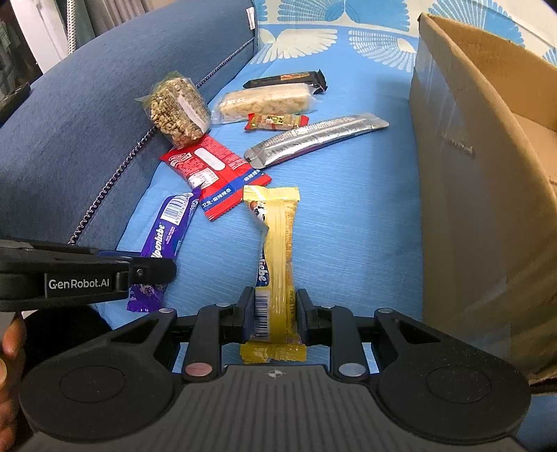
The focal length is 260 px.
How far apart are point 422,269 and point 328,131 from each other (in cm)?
16.5

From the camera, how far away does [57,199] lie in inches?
6.59

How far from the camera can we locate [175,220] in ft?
0.66

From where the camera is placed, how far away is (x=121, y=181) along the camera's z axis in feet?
0.76

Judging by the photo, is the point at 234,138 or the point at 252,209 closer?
the point at 252,209

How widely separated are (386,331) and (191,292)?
0.486 ft

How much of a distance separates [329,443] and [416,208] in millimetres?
206

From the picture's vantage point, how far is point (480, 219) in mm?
92

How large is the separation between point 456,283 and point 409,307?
2.18 inches

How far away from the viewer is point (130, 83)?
215 mm

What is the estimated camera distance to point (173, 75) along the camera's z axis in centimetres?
25.3

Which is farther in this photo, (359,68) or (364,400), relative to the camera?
(359,68)

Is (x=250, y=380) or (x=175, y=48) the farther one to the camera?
(x=175, y=48)

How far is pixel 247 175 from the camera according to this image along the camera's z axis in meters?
0.23

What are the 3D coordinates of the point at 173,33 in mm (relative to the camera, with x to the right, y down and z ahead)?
(-134, -265, 250)

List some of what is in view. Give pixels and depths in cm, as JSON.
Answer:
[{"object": "yellow Alpenliebe candy stick", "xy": [279, 243], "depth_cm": 14.2}, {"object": "blue patterned sheet", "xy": [348, 209], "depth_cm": 20.7}, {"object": "open cardboard box", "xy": [470, 146], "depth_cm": 10.3}]

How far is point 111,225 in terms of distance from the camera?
0.716 ft

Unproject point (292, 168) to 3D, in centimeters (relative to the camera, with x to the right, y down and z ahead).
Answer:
(1.6, -6.0, 24.0)
